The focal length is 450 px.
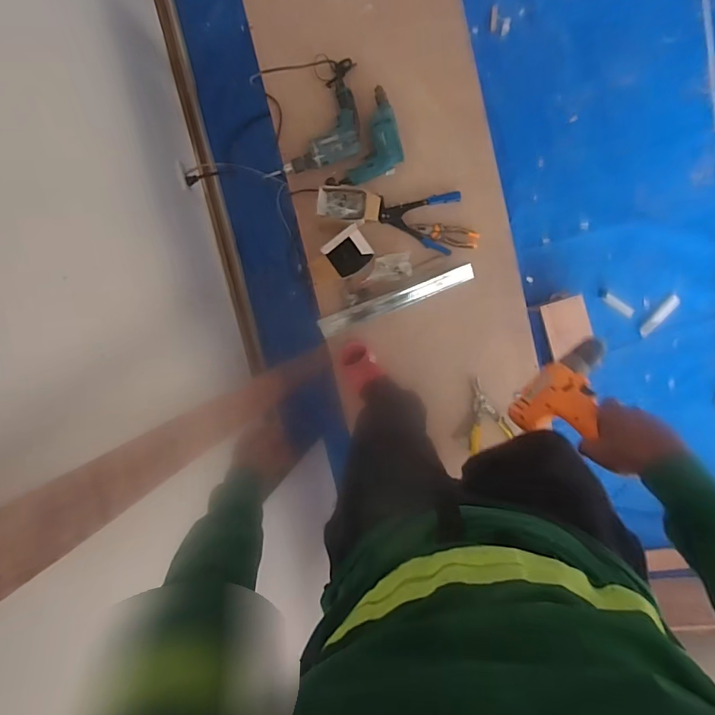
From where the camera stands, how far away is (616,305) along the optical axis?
6.298ft

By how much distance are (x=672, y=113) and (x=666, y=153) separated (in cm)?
15.0

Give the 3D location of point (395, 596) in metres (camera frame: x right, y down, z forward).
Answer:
(0.028, 0.184, 0.355)

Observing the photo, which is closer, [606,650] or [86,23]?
[606,650]

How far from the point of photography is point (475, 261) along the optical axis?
129.4 cm

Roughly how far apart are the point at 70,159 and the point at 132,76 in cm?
37.6

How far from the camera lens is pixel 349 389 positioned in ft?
4.415

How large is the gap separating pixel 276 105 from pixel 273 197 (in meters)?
0.640

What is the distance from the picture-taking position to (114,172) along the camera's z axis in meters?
1.398

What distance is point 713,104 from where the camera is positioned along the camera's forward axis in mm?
1836

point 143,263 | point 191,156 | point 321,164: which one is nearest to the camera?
point 321,164

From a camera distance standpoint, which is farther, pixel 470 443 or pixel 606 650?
pixel 470 443

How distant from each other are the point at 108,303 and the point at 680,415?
7.436ft

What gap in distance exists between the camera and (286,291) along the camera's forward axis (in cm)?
201.7

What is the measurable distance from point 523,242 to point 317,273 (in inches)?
43.02

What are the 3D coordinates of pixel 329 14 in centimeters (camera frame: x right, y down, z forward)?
(-8.0, -93.5, 120.3)

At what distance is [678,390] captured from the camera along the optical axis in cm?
195.7

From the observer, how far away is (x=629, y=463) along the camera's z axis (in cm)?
54.1

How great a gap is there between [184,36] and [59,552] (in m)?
1.968

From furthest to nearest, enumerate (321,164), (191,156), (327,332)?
(191,156)
(327,332)
(321,164)

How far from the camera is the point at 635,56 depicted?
5.862 ft

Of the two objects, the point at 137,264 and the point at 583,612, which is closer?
the point at 583,612

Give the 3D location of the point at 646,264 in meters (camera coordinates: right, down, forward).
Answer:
(1.169, -0.384, 1.899)
